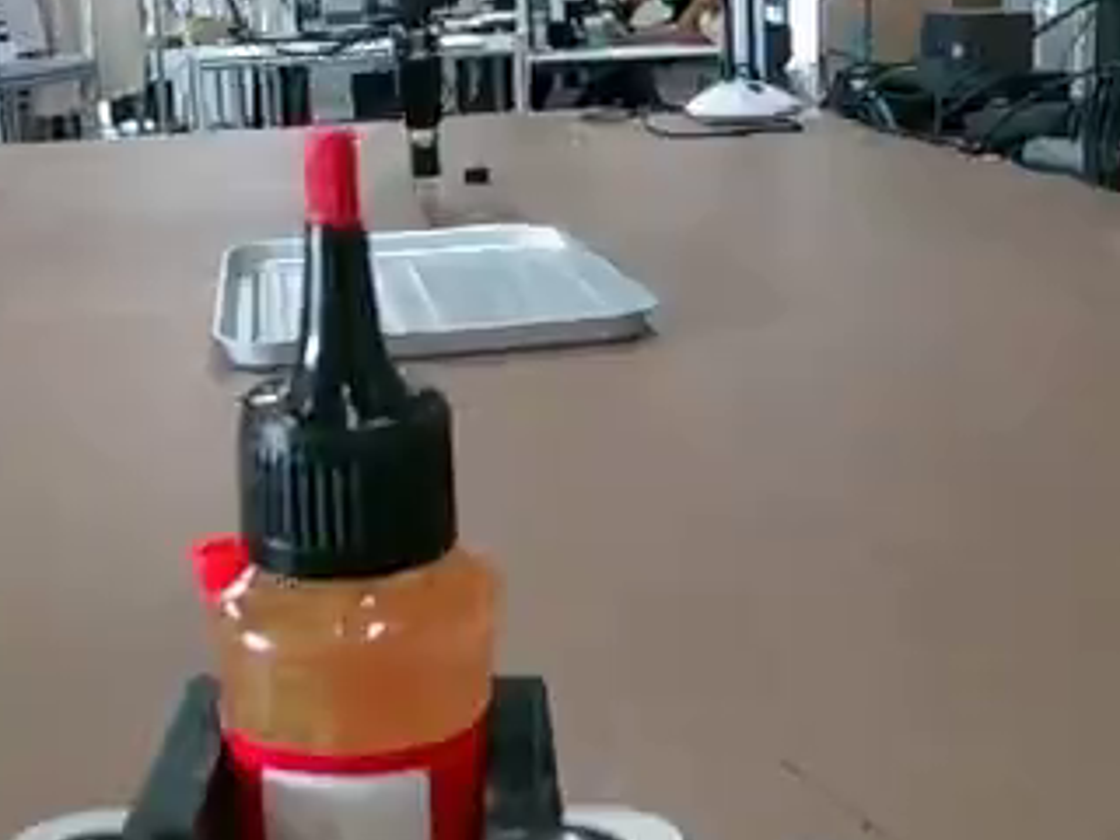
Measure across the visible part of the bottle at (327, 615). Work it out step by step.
True size ≈ 2.8 cm
Endpoints: (213, 626), (495, 599)
Apparent size = √((495 - 213)² + (626 - 599)²) = 283 px
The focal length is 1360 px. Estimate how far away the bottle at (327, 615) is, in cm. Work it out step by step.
Depth = focal length · true size / apparent size = 1360 · 2.8 / 283 = 13.5 cm
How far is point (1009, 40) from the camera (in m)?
1.585
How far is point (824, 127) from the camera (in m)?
1.488
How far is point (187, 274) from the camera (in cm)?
79.3
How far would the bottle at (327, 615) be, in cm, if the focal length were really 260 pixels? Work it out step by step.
Depth = focal length · true size / apparent size = 260 · 2.8 / 283 = 2.6 cm
